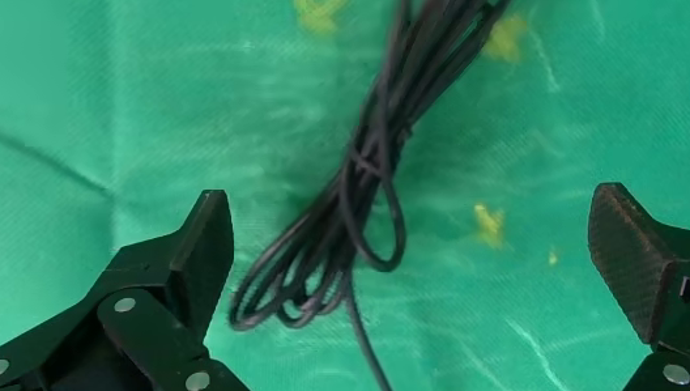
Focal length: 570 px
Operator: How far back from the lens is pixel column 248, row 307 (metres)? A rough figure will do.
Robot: The depth is 0.18 m.
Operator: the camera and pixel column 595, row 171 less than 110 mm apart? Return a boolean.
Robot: False
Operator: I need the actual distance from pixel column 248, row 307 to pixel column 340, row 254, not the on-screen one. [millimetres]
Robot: Around 32 mm.
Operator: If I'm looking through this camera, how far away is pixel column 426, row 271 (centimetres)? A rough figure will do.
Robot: 18 cm.
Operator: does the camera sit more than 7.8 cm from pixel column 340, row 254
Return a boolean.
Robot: True
